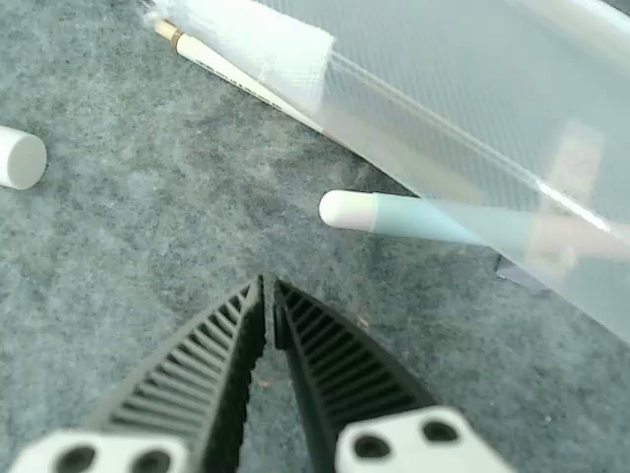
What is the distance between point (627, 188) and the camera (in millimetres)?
154

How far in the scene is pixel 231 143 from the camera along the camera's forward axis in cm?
17.6

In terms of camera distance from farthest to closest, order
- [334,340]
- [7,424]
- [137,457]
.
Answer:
[7,424]
[334,340]
[137,457]

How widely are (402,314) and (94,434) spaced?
0.107 meters

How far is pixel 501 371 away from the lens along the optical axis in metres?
0.152

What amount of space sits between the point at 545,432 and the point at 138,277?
5.85 inches

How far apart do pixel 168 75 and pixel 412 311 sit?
0.136 metres

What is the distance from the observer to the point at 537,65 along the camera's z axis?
167mm

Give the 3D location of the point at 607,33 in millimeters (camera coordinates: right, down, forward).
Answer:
(113, -78, 171)

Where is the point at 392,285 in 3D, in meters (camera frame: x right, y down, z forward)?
(0.028, 0.017, 0.158)

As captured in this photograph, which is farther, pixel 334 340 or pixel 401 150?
pixel 401 150

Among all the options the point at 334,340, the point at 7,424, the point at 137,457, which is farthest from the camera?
the point at 7,424

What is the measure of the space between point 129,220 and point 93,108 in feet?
0.167

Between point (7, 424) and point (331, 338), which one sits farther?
point (7, 424)

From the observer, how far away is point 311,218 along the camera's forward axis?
0.167m

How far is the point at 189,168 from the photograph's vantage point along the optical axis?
6.80 inches

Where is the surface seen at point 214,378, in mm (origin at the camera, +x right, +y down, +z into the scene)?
(-21, 30, 93)

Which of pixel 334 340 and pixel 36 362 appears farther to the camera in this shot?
pixel 36 362

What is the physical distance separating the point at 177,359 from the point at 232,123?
10.7cm

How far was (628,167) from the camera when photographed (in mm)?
157

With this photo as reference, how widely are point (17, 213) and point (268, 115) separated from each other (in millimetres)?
101

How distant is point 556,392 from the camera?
0.149 m

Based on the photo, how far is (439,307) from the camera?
0.520 ft
